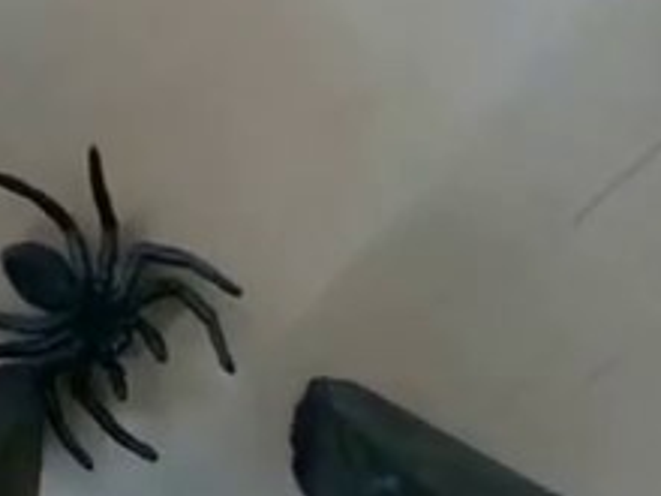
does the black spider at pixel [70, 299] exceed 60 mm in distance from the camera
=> yes
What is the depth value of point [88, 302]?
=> ~101 mm
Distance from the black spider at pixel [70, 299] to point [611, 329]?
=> ~57 mm
